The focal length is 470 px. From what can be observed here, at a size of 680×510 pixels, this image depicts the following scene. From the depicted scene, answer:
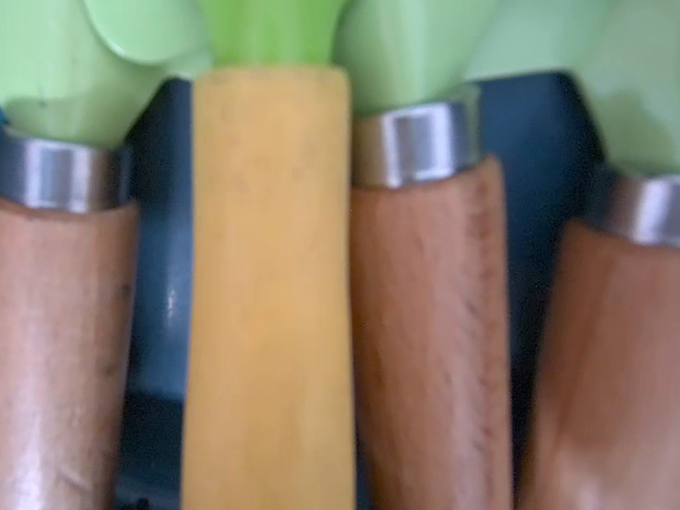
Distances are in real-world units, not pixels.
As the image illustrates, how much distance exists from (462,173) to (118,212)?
0.143 ft

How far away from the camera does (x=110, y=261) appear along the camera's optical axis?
0.060 m

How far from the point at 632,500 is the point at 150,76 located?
0.085 metres

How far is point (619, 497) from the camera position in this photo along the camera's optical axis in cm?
7.5

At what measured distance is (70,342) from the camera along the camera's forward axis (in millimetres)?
59

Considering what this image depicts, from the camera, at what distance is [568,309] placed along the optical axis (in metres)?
0.073

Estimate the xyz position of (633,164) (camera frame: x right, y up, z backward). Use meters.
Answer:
(0.035, 0.011, -0.070)

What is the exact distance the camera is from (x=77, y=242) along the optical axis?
5.6cm

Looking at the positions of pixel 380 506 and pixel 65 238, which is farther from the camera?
pixel 380 506

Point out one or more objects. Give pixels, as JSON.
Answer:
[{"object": "green shovel", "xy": [268, 345]}]

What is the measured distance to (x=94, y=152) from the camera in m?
0.055

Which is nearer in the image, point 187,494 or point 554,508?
point 187,494

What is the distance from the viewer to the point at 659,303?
68mm

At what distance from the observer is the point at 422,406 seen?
0.067 metres

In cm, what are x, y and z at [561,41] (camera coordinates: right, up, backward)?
(2.5, 2.4, -6.5)
